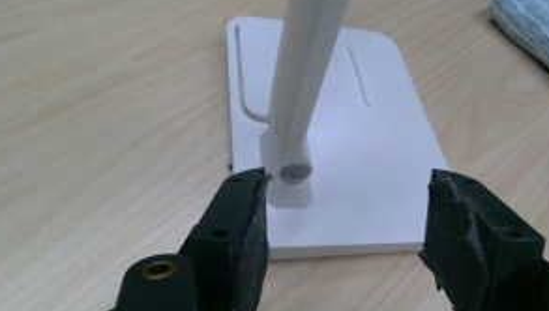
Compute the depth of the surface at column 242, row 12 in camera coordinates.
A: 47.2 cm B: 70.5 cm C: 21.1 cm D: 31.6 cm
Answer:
D
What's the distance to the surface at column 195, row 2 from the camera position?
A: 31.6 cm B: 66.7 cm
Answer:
A
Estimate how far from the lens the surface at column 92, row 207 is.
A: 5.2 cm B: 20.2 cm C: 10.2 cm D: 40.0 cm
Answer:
B
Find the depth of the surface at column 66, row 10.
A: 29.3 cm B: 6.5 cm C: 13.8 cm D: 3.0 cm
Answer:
A
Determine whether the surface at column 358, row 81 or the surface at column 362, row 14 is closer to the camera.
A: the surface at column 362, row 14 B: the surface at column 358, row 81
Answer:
B
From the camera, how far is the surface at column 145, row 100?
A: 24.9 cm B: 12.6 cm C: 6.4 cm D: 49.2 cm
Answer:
A
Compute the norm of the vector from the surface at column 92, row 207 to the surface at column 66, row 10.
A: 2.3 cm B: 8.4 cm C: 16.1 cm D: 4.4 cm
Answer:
C
